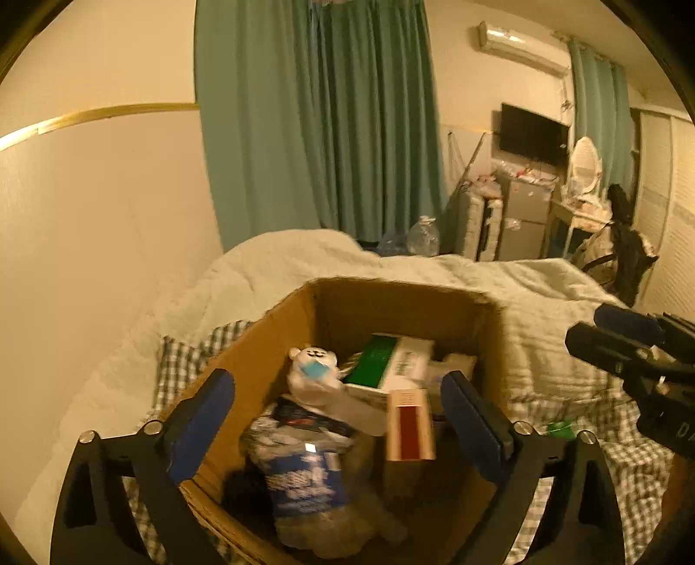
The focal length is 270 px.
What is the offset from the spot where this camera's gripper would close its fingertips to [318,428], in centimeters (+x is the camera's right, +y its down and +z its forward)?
(-1.7, 8.3, 8.8)

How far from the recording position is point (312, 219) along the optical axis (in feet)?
5.278

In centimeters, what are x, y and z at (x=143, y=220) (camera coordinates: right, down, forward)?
(-42.4, -16.8, 45.4)

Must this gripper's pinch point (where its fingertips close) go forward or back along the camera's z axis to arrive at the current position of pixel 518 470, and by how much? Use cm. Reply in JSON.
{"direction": "back", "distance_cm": 8.3}

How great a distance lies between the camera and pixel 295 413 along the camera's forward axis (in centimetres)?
23.7

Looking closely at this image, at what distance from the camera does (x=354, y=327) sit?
1.056 ft

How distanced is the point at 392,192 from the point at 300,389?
2103 mm

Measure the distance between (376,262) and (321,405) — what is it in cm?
46.7

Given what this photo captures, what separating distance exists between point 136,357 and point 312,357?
320mm

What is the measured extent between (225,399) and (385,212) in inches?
89.54

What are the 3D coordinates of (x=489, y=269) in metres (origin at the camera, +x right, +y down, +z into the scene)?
(0.421, -0.076, 0.651)

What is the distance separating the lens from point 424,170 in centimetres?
186.8

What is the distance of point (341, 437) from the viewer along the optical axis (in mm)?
211

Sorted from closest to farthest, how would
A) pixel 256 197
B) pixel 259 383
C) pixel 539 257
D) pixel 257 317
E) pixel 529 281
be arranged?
pixel 259 383 < pixel 257 317 < pixel 529 281 < pixel 256 197 < pixel 539 257

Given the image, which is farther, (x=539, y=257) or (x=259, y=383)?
(x=539, y=257)

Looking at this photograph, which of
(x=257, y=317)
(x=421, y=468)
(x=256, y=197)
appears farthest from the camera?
(x=256, y=197)

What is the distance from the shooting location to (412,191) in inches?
78.97

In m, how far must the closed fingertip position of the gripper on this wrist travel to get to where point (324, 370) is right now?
0.127

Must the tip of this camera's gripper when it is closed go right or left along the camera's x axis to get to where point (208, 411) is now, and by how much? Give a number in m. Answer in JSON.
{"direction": "left", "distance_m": 0.046}

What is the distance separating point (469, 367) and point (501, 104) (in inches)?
88.81

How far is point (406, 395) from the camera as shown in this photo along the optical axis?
201 millimetres

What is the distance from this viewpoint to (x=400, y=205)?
6.939 feet

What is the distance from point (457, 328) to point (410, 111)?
6.820ft

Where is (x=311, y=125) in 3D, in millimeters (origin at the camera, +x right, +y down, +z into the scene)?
(-170, -1126, 1490)

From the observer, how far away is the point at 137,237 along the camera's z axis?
17.46 inches

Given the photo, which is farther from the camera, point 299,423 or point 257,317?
point 257,317

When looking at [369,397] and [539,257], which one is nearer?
[369,397]
